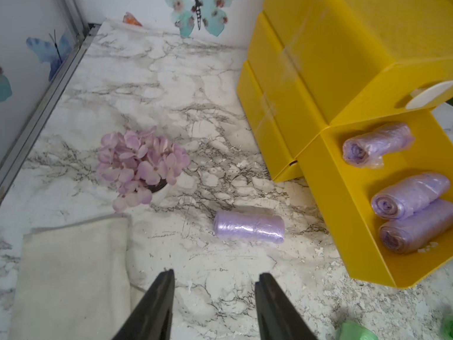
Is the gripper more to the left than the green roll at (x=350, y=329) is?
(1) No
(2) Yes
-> 2
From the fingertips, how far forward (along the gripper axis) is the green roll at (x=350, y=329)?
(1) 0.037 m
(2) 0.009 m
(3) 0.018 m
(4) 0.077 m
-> 4
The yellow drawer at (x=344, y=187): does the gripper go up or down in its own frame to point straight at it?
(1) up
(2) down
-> 2
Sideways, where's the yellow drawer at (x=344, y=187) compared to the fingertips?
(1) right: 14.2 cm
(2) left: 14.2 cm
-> 1
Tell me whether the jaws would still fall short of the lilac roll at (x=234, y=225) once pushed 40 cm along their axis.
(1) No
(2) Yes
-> 1
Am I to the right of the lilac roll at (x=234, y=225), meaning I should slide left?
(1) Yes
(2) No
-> 2
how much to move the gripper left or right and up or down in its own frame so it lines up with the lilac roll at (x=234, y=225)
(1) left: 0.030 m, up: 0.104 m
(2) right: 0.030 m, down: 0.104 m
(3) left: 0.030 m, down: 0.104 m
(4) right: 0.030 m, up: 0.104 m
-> 2
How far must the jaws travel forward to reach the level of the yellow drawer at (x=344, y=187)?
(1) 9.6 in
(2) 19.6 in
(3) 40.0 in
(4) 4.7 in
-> 4
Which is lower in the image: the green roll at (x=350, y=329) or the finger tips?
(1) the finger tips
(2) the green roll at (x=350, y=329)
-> 2
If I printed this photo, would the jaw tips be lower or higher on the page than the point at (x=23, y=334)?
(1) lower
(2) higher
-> 2
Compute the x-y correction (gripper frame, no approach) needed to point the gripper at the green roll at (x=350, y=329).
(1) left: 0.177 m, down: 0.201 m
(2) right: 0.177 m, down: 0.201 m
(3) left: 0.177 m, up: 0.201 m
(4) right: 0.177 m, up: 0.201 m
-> 2
